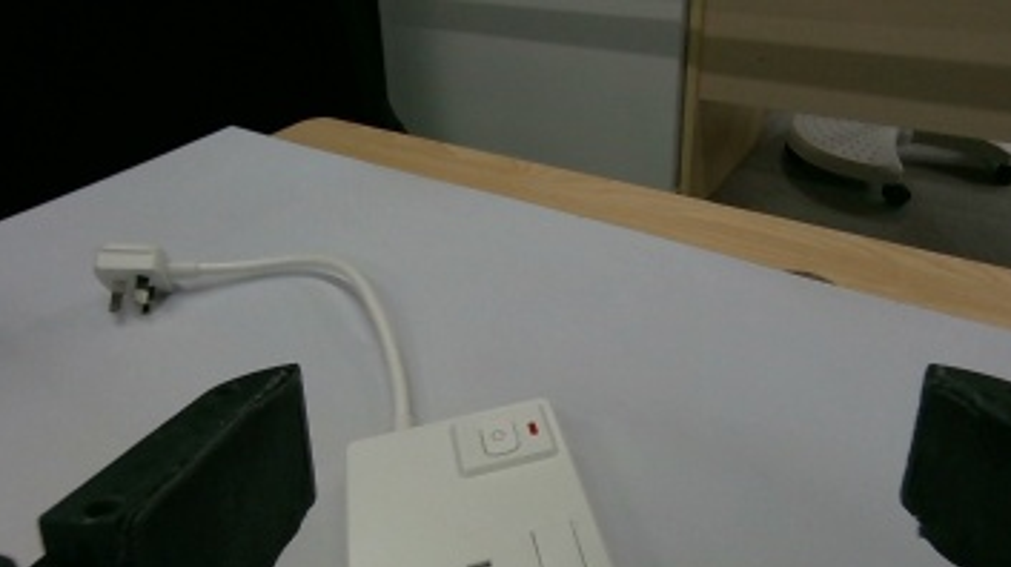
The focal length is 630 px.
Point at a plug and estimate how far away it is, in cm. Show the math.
Position in the image: (130, 264)
Edge pixels: (134, 244), (134, 299)
Apparent size = 299 - 244 = 55 px
Real size ≈ 3.3 cm
Distance = focal length · real size / apparent size = 630 · 3.3 / 55 = 37.8 cm
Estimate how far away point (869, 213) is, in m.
1.589
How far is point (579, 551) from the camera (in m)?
0.205
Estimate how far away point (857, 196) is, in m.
1.661
